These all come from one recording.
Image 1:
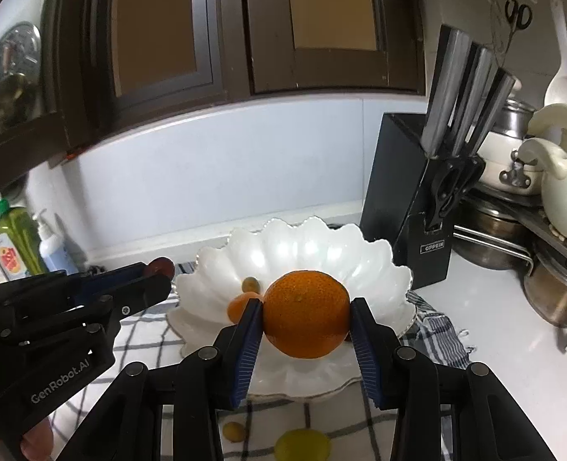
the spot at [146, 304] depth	12.5 cm
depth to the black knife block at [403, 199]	27.8 cm
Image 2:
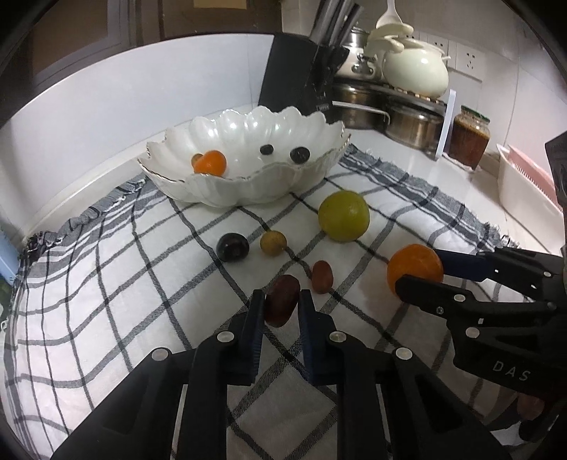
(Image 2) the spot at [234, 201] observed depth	21.4 cm
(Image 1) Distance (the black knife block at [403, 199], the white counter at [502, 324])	23.0 cm
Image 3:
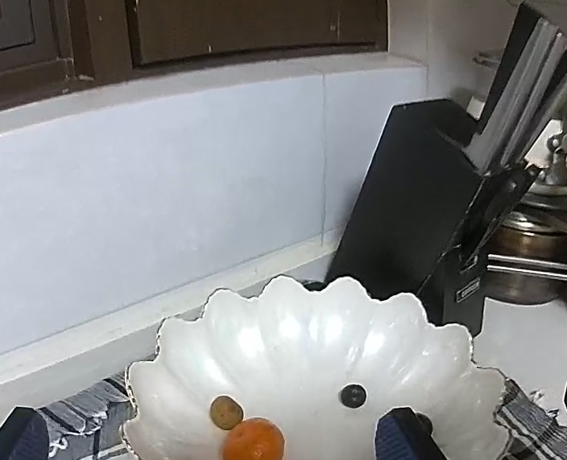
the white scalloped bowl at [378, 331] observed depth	44.4 cm
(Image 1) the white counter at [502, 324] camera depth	23.5 cm
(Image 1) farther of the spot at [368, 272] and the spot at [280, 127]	the spot at [280, 127]
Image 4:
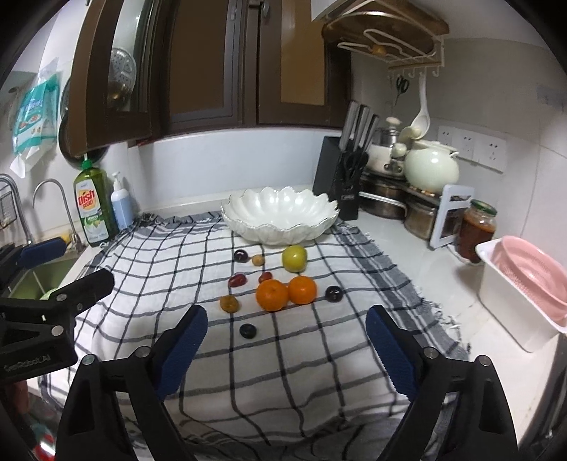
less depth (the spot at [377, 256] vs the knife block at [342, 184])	the spot at [377, 256]
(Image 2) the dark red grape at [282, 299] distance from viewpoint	11.6 cm
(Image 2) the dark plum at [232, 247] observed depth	18.2 cm
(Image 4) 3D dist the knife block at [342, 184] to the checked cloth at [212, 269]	39.3 cm
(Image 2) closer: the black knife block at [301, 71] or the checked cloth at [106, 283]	the checked cloth
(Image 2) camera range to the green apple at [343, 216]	18.1 cm
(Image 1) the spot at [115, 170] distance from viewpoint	36.3 cm
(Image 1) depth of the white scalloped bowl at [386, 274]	29.9 cm
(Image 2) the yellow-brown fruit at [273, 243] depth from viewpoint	18.8 cm
